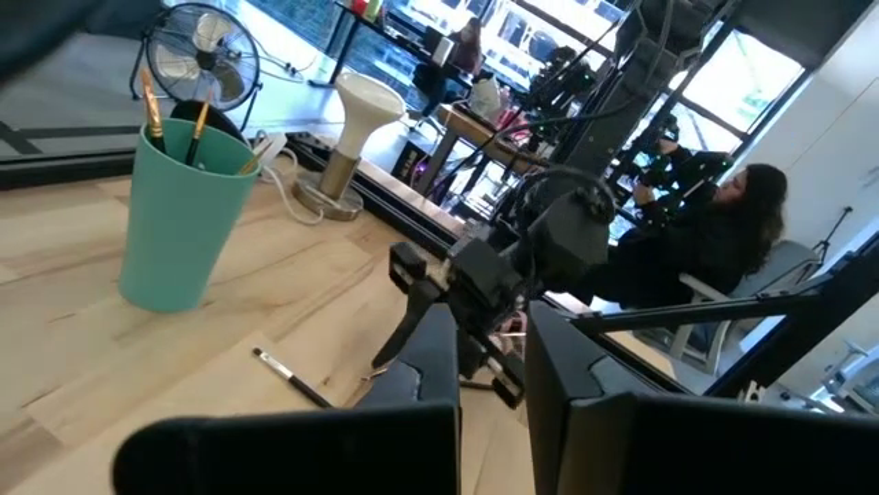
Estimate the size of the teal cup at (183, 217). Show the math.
Actual span ≈ 13.9 cm
Opposite edges: (163, 311), (203, 133)
Span in the image = sqrt((203 - 163)^2 + (311 - 133)^2) = 182 px
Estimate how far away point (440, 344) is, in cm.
8.5
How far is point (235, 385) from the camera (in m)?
0.320
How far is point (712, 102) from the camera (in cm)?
380.7
